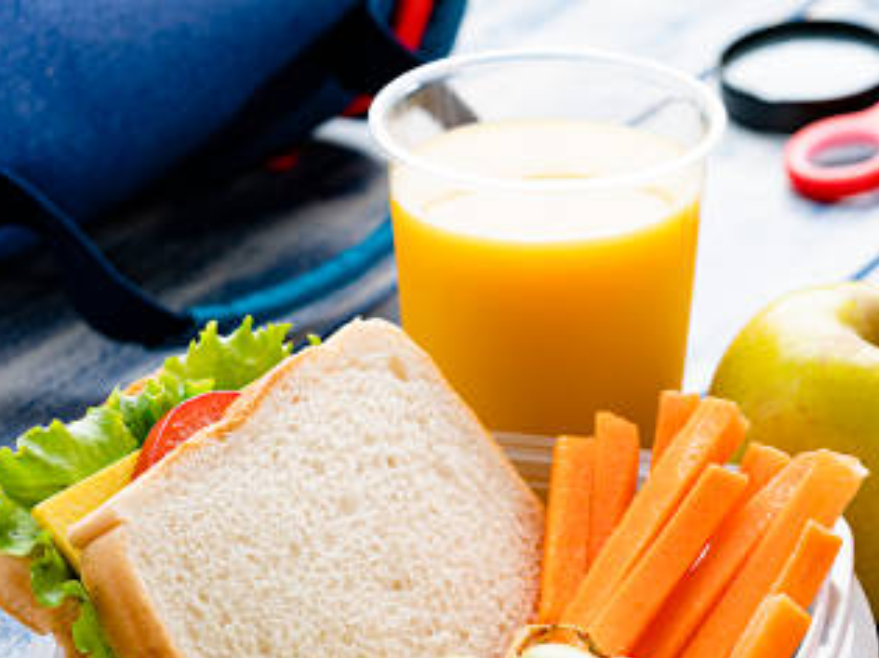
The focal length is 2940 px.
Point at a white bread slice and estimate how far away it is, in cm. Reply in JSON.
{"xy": [419, 439], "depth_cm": 58.3}
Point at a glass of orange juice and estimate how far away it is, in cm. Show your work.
Location: (548, 227)
Edge pixels: (528, 51), (570, 430)
Apparent span = √((570 - 528)² + (430 - 51)²) = 381 px
Real span ≈ 8.1 cm
Depth = focal length · real span / apparent span = 2940 · 8.1 / 381 = 62.5 cm
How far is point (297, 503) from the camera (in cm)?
55.7
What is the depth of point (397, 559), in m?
0.568
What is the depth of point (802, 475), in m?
0.571
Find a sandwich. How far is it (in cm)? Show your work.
Location: (258, 550)
Edge pixels: (46, 634), (498, 450)
Apparent span = √((498 - 46)² + (634 - 450)²) = 488 px
Real span ≈ 9.1 cm
Depth = focal length · real span / apparent span = 2940 · 9.1 / 488 = 54.8 cm
